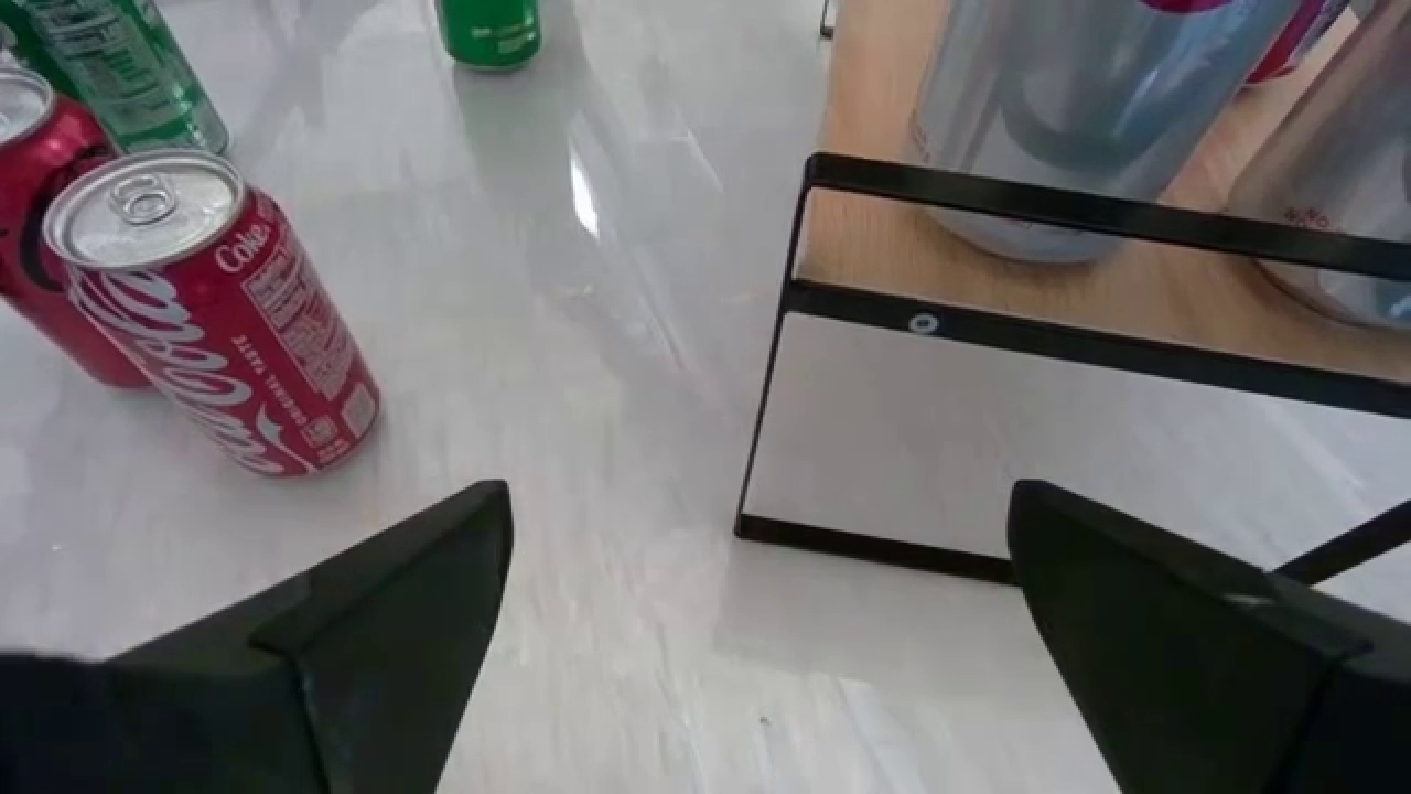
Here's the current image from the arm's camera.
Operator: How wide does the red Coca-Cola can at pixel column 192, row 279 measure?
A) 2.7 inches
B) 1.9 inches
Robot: A) 2.7 inches
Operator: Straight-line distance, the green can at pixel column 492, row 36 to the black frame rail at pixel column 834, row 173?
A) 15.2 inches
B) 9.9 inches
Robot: A) 15.2 inches
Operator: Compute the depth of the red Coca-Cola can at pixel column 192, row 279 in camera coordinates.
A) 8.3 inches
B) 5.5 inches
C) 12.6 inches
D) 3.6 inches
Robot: A) 8.3 inches
